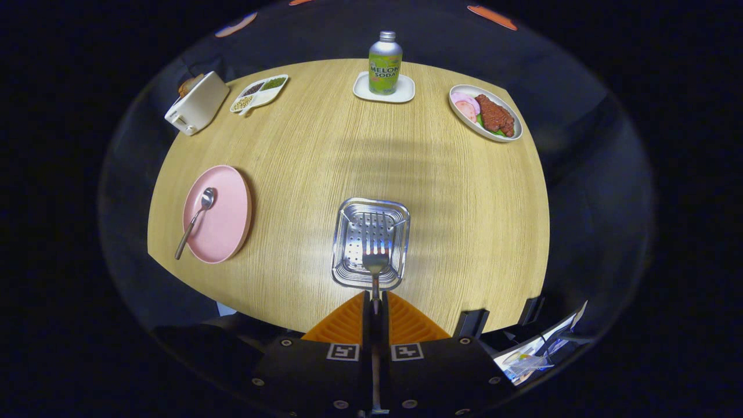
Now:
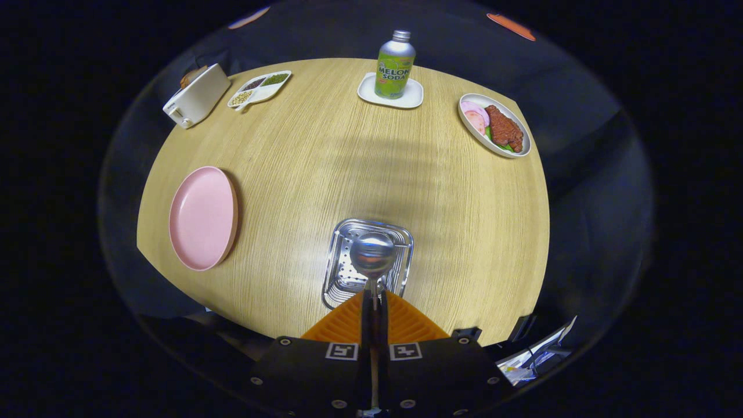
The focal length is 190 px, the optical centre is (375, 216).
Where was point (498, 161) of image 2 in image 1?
[491, 146]
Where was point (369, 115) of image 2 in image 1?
[366, 111]
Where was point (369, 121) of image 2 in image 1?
[366, 117]
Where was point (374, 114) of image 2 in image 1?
[370, 109]
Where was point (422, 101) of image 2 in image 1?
[415, 94]
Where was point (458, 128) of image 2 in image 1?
[450, 117]
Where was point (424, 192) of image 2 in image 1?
[422, 177]
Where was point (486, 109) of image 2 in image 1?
[476, 98]
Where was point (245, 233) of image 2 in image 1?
[258, 225]
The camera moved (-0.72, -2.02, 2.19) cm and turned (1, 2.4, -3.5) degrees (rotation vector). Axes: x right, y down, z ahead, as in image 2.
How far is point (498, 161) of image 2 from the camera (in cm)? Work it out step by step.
In image 1: (491, 146)
Lens distortion: too large to triangulate
Depth ~ 29.9 cm
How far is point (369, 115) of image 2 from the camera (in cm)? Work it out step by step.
In image 1: (366, 111)
Lens distortion: too large to triangulate
Depth ~ 30.5 cm
